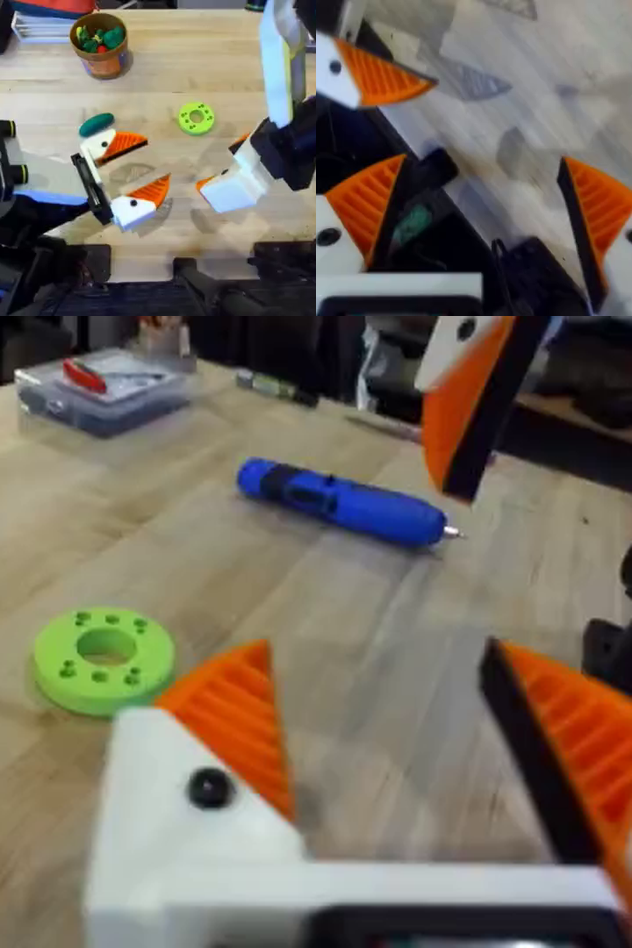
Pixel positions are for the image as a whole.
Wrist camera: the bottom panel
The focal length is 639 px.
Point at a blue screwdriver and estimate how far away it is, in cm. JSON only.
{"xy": [341, 499], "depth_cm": 60.4}
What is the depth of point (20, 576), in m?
0.482
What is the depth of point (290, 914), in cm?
8.6
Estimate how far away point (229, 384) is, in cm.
94.1
